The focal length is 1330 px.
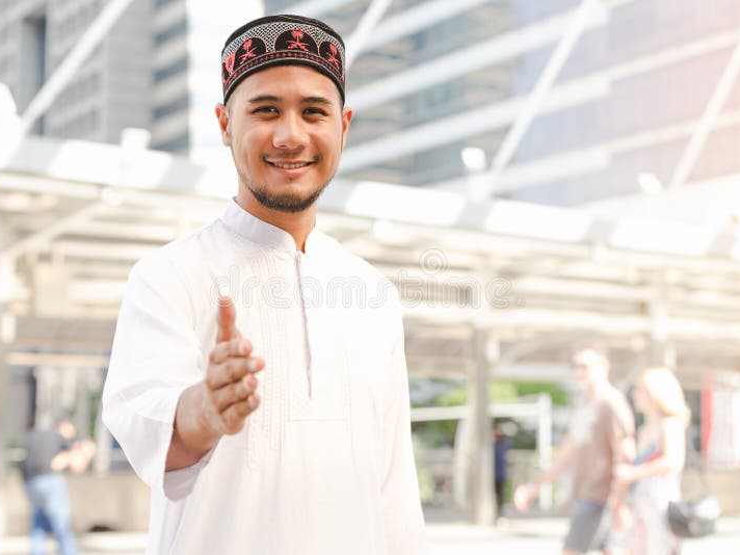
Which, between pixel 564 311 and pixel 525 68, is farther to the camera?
pixel 525 68

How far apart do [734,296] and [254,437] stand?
19376 mm

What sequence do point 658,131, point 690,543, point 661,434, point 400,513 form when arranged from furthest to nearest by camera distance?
point 658,131 > point 690,543 > point 661,434 > point 400,513

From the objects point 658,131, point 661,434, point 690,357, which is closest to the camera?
point 661,434

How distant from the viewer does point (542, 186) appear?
7270 cm

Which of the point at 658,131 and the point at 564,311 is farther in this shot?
the point at 658,131

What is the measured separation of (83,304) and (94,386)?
48.6 meters

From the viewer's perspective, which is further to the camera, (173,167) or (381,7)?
(381,7)

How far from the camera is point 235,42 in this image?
206 cm

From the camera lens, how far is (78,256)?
1487 cm

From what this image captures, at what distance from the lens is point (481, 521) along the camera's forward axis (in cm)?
1755

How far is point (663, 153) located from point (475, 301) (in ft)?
170

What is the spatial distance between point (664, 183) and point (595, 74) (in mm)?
6851

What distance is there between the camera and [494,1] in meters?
75.1

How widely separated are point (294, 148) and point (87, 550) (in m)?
12.8

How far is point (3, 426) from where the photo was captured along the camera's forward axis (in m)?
13.7

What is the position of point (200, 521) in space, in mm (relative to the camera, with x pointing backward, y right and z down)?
(-1986, -255, 365)

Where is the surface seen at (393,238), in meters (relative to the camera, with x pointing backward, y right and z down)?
(-14.35, 0.25, -0.42)

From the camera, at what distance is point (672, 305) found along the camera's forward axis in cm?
1991

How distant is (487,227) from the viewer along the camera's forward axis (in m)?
13.7

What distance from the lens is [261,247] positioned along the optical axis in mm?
2148

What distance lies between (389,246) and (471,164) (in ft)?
4.45

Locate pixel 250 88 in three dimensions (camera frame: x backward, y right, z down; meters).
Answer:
(-2.01, -0.18, -0.29)
